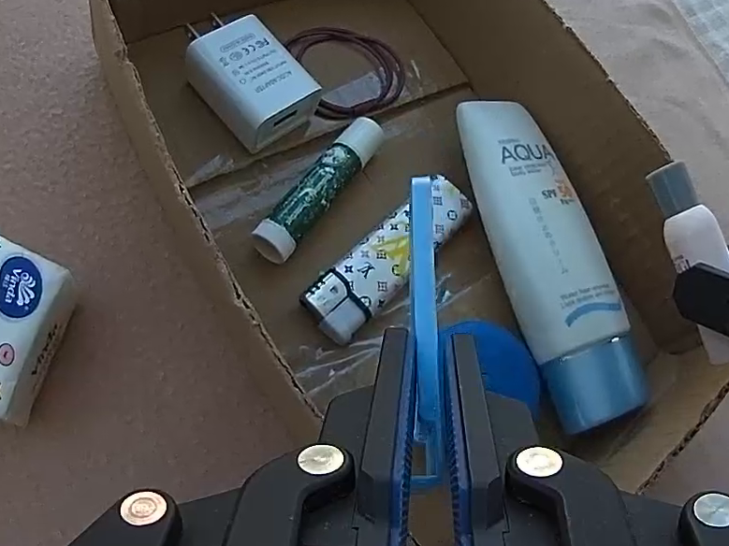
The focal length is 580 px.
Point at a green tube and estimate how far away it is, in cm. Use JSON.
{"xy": [314, 193], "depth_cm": 20.8}
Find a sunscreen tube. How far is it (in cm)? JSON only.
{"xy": [539, 250], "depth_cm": 21.5}
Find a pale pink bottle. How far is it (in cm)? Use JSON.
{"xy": [693, 250], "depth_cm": 17.6}
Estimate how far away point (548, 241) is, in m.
0.217
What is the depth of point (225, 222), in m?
0.205
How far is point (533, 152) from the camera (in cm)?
23.9
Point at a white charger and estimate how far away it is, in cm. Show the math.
Pixel: (254, 91)
Edges: (215, 113), (288, 51)
Span in pixels = sqrt((288 - 215)^2 + (113 - 51)^2) = 96 px
True span ≈ 3.7 cm
Depth = focal length * true span / span in pixels = 580 * 3.7 / 96 = 22.4 cm
